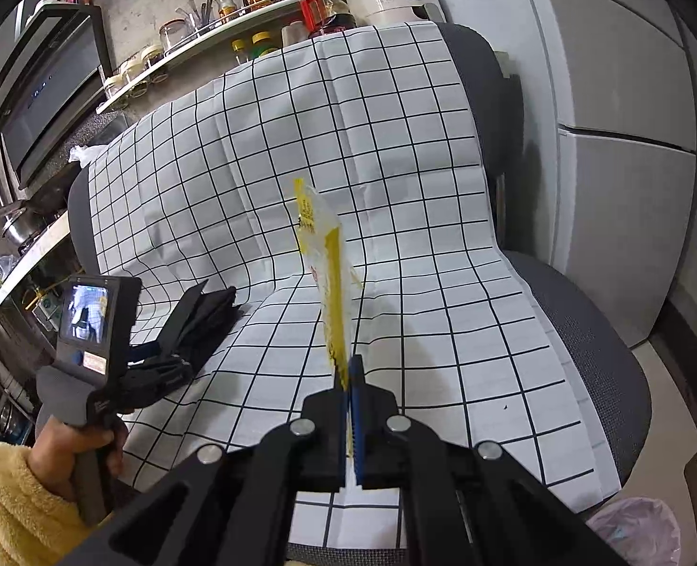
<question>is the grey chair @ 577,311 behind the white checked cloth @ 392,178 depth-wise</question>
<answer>No</answer>
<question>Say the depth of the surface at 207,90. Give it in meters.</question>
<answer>The camera is 0.329 m from the surface at 207,90.</answer>
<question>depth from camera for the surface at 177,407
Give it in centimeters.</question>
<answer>Maybe 24.6 cm.</answer>
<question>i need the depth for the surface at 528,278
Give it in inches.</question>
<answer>Around 11.3 in.</answer>
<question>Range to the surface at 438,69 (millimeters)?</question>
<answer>The depth is 301 mm.</answer>
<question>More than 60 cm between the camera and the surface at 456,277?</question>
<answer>No</answer>
